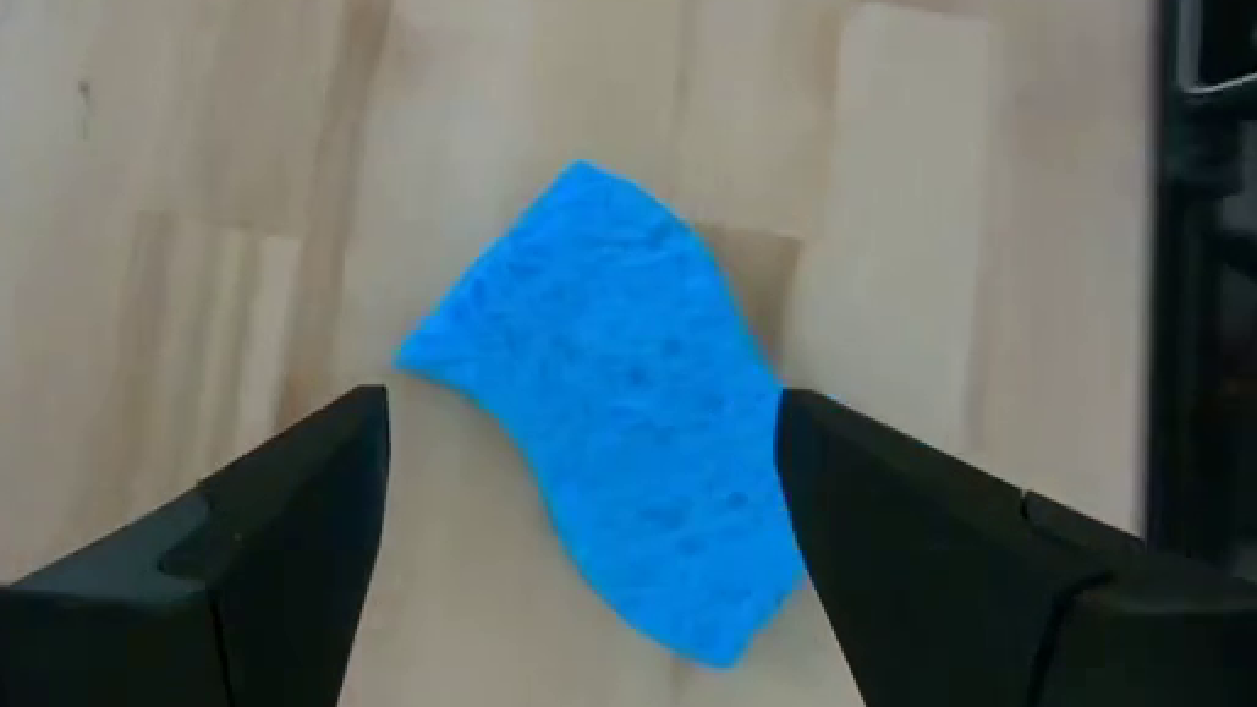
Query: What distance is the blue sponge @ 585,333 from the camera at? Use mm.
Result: The blue sponge @ 585,333 lies at roughly 184 millimeters from the camera.
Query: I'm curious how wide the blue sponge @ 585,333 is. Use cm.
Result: The blue sponge @ 585,333 is roughly 6.2 centimeters across.
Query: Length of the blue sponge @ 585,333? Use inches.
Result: The physical length of the blue sponge @ 585,333 comes to roughly 4.1 inches.
